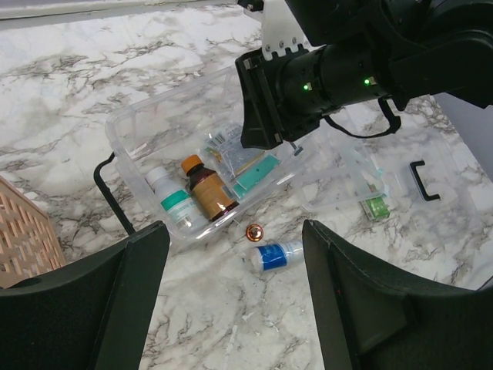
If the gripper's lateral error is its position minus the brown bottle @ x=209, y=190's, with leftward positive in the camera view, is that error negative or positive?
negative
If the image is read out row by row starting from the top, is the brown bottle @ x=209, y=190 reached after the white bottle @ x=274, y=256?
no
If the robot's leftward approach in the camera view was meant to end in line with the white bottle @ x=274, y=256, which error did it make, stopped short or overshot?
overshot
